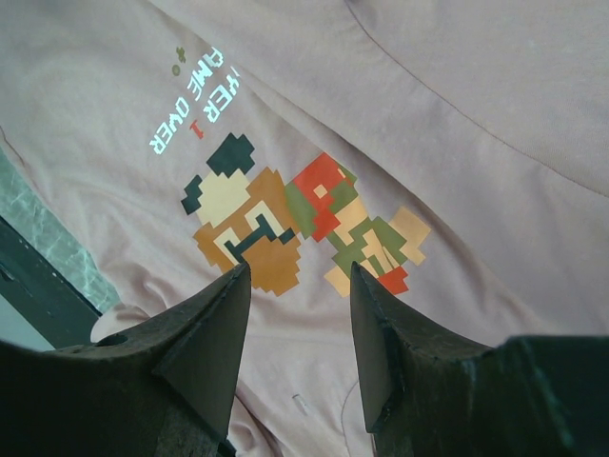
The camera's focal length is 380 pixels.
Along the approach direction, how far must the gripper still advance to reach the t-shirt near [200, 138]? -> Approximately 14.3 cm.
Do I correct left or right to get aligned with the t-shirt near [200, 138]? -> Left.
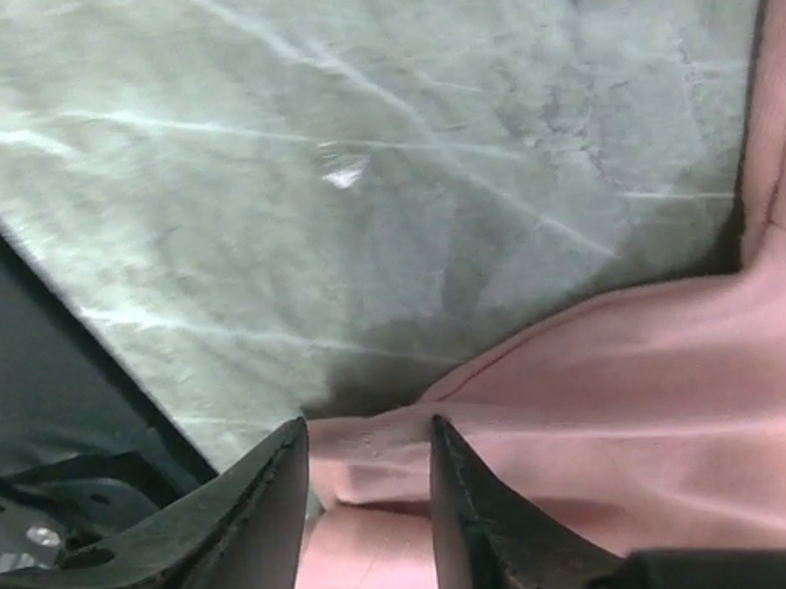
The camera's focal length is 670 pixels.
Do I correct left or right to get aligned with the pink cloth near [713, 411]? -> Right.
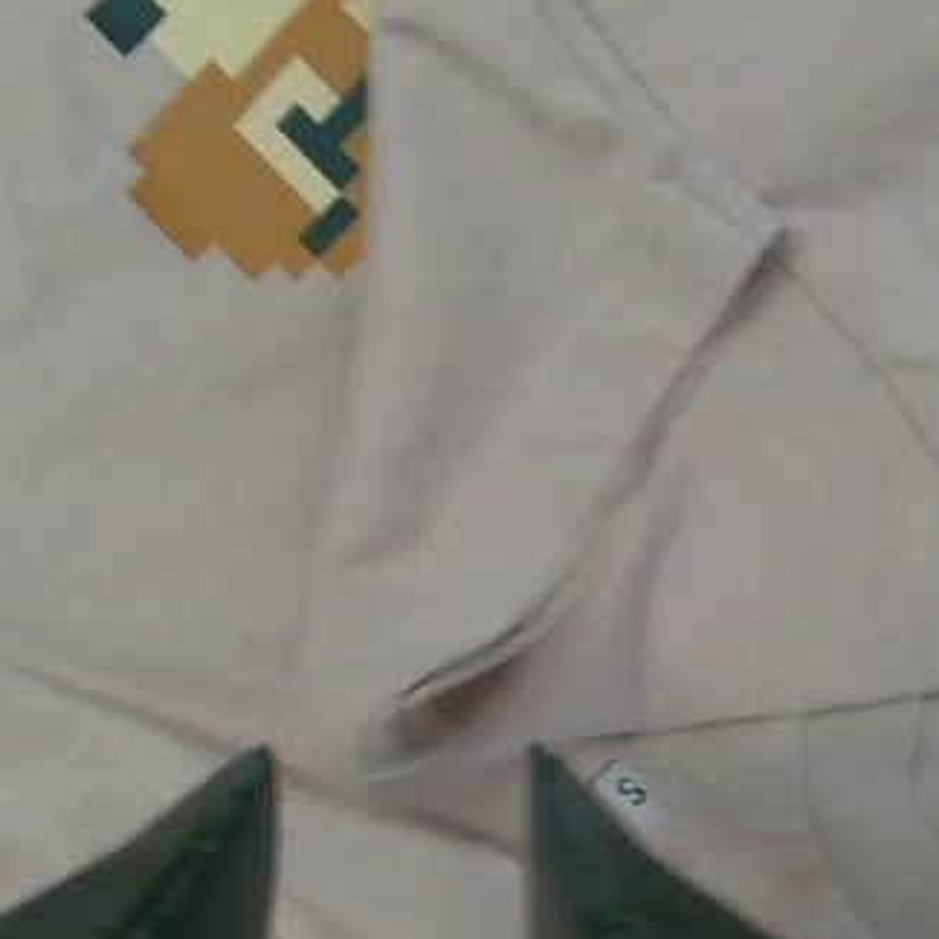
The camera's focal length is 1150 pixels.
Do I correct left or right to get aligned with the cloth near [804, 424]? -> Right.
